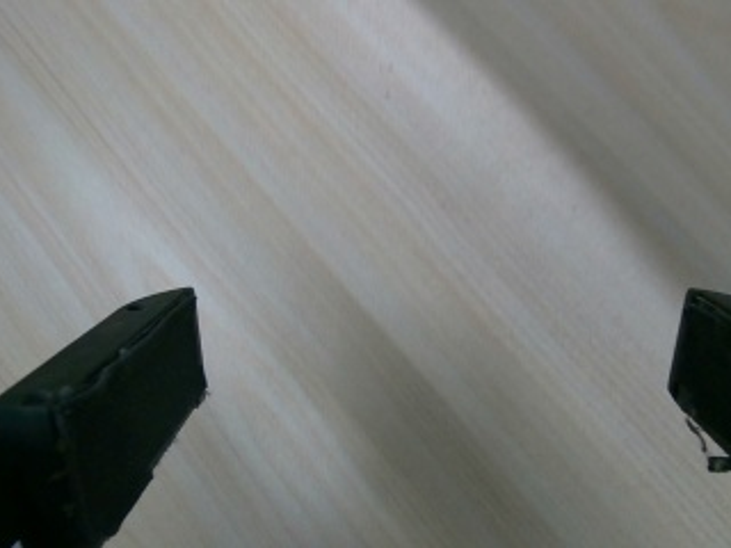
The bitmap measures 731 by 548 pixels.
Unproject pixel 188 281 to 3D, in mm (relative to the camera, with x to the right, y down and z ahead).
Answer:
(-53, 2, 151)

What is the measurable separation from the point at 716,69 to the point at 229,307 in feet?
0.54

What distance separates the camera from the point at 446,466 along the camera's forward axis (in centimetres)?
13.8

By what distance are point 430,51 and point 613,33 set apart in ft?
0.19

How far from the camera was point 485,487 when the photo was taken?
0.14 metres

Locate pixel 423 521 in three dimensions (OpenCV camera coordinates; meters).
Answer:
(0.016, 0.069, 0.137)

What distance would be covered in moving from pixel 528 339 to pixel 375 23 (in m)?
0.11

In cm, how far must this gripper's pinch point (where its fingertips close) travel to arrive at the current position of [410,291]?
3.3

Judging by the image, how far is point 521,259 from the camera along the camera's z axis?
143mm

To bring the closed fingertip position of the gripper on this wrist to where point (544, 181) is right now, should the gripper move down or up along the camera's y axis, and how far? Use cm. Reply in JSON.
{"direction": "up", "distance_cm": 3.4}

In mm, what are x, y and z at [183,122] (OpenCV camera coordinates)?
(-56, -48, 158)

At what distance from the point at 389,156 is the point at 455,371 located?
0.07 meters

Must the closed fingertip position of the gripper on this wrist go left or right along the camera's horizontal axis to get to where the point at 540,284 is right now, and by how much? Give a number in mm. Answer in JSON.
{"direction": "right", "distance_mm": 36}

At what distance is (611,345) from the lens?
0.14 metres

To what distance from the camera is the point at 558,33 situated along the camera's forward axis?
0.15 meters

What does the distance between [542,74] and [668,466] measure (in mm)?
120

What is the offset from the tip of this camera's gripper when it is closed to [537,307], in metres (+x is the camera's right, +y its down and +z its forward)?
(0.035, 0.003, 0.029)

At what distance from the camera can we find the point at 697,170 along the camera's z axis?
0.464 feet

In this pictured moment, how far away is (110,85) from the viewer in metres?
0.16

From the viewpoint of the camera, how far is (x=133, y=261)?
154mm

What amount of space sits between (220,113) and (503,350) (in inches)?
4.43

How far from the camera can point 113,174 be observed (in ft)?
0.52
